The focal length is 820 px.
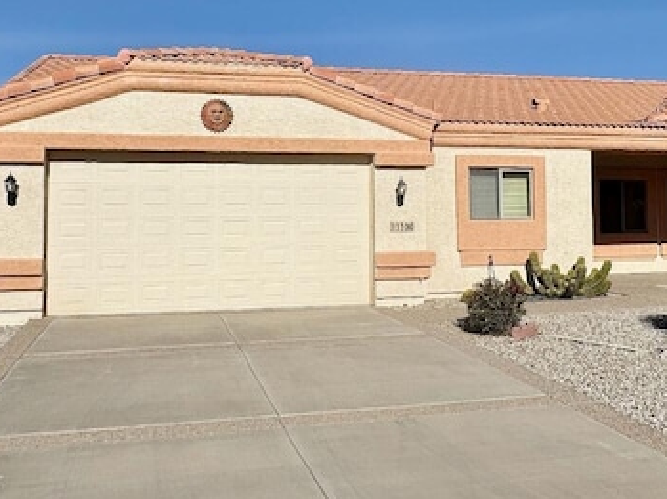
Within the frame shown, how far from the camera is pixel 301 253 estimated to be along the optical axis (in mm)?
14365

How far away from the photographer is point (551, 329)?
11.9 metres

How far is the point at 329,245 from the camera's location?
47.7 ft

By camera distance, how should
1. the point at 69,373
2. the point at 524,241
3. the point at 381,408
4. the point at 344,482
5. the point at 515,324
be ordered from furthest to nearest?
1. the point at 524,241
2. the point at 515,324
3. the point at 69,373
4. the point at 381,408
5. the point at 344,482

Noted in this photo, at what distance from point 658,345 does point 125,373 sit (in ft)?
21.7

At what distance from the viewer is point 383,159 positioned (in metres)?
14.4

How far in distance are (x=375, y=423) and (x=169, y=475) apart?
6.37ft

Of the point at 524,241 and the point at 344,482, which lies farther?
the point at 524,241

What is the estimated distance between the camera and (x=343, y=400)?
312 inches

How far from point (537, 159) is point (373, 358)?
8053mm

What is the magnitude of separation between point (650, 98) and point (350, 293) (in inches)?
498

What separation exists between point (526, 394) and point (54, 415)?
4.41 m

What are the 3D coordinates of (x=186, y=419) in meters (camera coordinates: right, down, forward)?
(-1.28, 1.47, 7.36)

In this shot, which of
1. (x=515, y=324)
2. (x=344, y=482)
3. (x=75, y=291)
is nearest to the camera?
(x=344, y=482)

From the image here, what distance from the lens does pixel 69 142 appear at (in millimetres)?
13213

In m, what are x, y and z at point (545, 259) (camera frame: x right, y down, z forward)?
(4.31, 0.19, 16.50)

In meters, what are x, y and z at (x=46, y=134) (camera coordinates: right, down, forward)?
(-4.56, -1.84, 13.16)

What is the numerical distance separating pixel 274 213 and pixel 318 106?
2.02 metres

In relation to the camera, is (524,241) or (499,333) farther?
(524,241)

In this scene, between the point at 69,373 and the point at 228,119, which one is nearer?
the point at 69,373

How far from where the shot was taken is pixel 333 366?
9516 mm

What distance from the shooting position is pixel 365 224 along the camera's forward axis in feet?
48.1

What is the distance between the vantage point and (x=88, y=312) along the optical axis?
13725 millimetres
